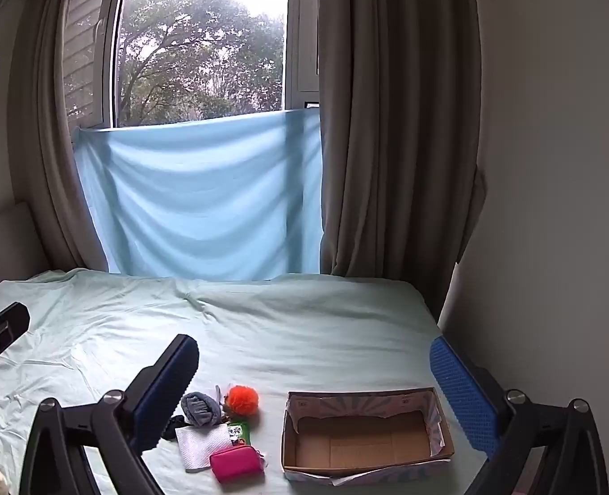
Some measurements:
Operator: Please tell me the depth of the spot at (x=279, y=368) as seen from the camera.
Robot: The camera is 62.1 centimetres from the spot at (x=279, y=368).
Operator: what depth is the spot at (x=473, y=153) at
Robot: I'd say 70.2 centimetres.
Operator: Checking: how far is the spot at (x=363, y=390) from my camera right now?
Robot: Depth: 55.3 centimetres.
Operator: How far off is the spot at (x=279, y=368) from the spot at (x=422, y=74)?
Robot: roughly 93.8 centimetres
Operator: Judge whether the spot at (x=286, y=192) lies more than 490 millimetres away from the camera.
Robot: Yes
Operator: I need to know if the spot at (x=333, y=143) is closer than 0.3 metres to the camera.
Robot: No
